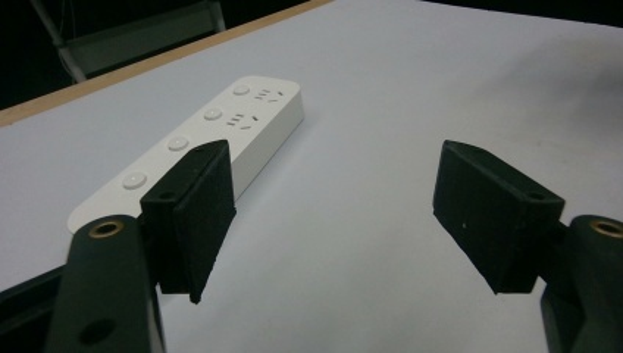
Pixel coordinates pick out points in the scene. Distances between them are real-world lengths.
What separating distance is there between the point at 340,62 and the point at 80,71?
1531mm

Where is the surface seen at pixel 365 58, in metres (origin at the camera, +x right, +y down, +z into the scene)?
(0.067, -0.148, 0.397)

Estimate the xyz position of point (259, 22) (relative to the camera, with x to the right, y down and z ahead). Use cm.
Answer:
(-9.5, -27.9, 57.7)

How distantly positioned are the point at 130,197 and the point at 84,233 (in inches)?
5.65

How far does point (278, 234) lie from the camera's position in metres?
0.205

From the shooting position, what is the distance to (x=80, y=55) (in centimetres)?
140.3

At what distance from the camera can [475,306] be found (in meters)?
0.162

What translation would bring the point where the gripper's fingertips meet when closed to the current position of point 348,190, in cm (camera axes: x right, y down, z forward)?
(1.7, 0.8, 11.8)

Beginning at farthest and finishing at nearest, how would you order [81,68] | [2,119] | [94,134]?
[81,68]
[2,119]
[94,134]

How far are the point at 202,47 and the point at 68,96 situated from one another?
19.9cm

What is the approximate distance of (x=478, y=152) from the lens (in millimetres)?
98

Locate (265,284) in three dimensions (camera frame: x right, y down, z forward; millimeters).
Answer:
(-26, 61, 180)

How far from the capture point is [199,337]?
161mm

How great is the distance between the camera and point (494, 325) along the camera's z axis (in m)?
0.154

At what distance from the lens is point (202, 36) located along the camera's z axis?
1.779m

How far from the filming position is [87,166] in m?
0.273

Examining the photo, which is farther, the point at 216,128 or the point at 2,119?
the point at 2,119

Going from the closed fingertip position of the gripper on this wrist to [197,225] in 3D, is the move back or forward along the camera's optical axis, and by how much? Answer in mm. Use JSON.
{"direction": "back", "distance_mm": 31}

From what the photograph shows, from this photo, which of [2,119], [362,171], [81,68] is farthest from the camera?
[81,68]

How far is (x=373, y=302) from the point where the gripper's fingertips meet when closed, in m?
0.088

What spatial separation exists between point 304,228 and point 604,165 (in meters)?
0.222

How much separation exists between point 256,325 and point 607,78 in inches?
15.72

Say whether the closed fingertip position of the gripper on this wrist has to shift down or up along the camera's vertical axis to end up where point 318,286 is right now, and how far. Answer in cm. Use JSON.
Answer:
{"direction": "down", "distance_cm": 5.9}

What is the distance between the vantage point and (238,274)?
0.610 feet

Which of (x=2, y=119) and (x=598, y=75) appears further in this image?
(x=2, y=119)

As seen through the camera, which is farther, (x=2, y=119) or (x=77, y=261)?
(x=2, y=119)

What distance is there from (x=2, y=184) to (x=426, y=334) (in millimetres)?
339
